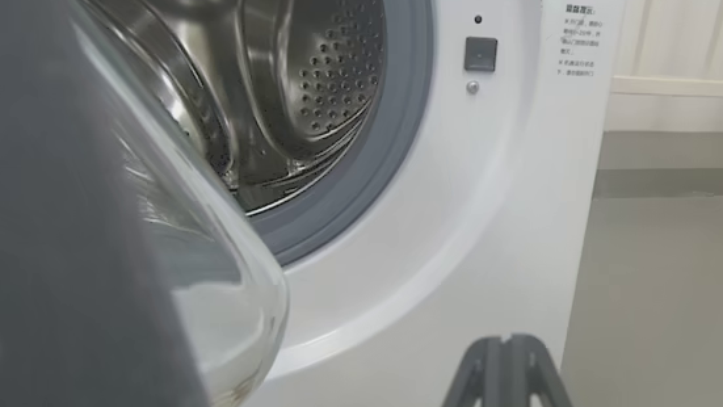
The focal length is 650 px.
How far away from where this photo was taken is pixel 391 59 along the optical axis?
42.3 cm

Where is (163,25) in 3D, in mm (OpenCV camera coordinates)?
(-175, -160, 658)

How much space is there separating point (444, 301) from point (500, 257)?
0.054 m

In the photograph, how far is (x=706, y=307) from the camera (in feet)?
3.166

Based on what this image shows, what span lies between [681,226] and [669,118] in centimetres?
40.3

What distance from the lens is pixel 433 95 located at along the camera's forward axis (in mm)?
438

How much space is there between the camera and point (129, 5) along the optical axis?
0.654 meters

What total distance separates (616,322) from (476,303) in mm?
534

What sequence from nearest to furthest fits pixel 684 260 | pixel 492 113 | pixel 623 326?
pixel 492 113, pixel 623 326, pixel 684 260

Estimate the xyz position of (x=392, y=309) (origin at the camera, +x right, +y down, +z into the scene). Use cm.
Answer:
(2.3, 8.0, 49.7)

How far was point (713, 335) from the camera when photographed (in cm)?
89.5

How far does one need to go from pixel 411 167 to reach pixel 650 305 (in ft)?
2.280

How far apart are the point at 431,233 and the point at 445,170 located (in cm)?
5.0

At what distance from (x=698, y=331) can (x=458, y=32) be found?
28.41 inches

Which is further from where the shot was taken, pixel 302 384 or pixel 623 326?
pixel 623 326

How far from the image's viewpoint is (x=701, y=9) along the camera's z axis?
1.313 meters

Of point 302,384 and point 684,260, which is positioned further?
point 684,260

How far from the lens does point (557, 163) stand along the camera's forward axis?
1.481 feet

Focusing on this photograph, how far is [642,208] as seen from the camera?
1.311m

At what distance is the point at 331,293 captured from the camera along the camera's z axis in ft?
1.624

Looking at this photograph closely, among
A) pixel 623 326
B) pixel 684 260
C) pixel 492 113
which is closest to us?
pixel 492 113

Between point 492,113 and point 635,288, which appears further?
point 635,288

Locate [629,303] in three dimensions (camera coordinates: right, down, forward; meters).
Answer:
(0.420, 0.162, 0.980)
